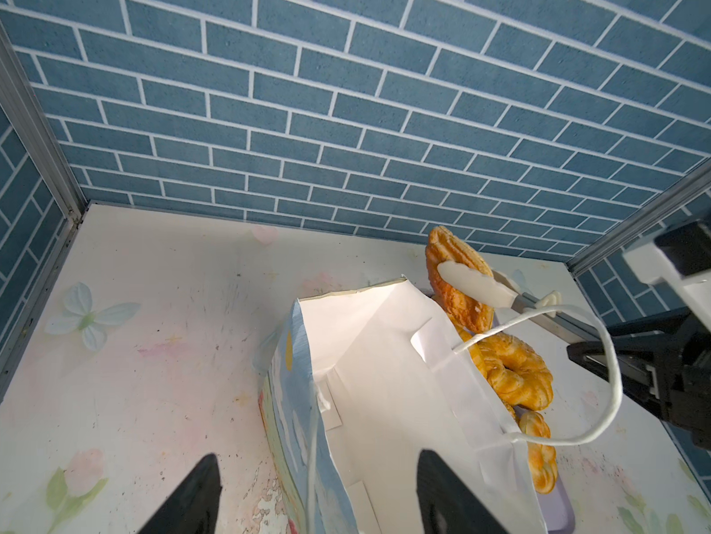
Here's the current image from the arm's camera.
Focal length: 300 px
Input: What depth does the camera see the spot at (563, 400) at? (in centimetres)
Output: 63.4
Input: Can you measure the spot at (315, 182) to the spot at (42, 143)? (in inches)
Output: 17.5
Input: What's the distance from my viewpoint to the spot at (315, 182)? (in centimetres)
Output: 59.8
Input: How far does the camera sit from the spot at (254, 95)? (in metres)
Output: 0.459
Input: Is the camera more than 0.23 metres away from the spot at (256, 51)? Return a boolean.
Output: true
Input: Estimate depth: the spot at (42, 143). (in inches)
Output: 16.9
